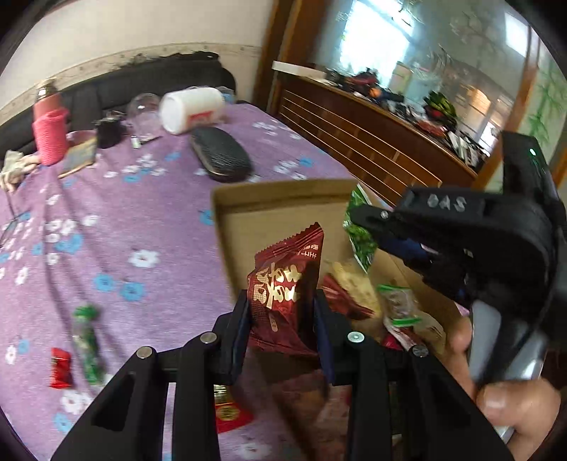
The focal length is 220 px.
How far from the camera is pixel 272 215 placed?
0.830 ft

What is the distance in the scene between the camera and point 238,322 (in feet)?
0.292

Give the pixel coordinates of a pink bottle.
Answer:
[50,131]

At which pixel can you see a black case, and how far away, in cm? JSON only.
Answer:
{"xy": [220, 154], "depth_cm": 26.7}

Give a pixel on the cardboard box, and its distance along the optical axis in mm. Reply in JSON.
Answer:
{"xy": [276, 193], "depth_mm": 248}

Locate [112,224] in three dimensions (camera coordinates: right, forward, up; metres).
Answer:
(-0.192, 0.190, 0.016)

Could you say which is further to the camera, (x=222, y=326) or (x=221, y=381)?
(x=222, y=326)

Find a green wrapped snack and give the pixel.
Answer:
[85, 337]

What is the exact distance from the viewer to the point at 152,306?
5.99 inches

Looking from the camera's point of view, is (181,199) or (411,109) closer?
(181,199)

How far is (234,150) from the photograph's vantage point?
0.923 feet

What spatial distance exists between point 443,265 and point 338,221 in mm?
154

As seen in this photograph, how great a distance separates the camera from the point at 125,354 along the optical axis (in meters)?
0.119

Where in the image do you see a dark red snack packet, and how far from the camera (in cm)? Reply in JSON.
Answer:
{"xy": [284, 287], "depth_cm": 10.1}

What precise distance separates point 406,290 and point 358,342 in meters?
0.155

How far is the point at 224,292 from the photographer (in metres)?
0.181

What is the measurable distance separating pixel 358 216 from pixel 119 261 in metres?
0.219

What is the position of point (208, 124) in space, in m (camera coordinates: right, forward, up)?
(-0.150, 0.379, 0.230)

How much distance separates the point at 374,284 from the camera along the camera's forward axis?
0.218 meters

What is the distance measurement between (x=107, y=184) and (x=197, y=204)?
15.4cm

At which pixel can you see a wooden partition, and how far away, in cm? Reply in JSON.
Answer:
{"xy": [372, 138], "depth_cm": 77.2}

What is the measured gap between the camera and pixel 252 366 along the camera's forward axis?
0.143 metres

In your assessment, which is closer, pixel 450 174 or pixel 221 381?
pixel 221 381
